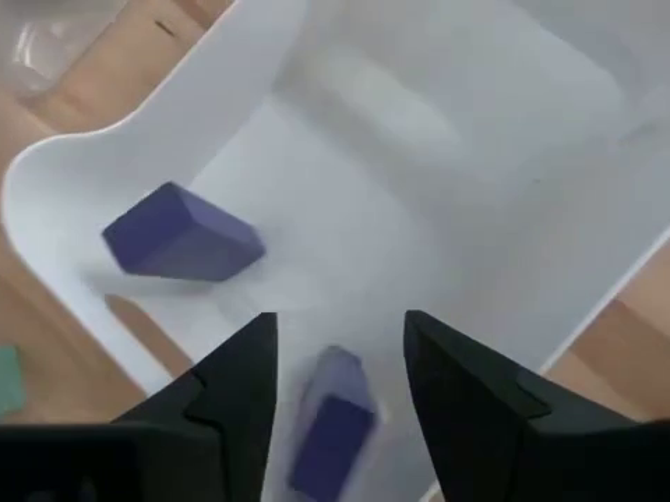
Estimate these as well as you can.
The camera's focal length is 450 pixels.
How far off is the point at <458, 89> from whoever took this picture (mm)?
193 mm
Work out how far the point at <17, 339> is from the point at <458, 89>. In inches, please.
8.9 in
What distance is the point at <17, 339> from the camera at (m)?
0.197 m
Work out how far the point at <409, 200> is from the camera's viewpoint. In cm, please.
19.0 cm
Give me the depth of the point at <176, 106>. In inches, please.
6.1 in
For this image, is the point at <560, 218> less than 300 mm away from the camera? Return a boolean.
true
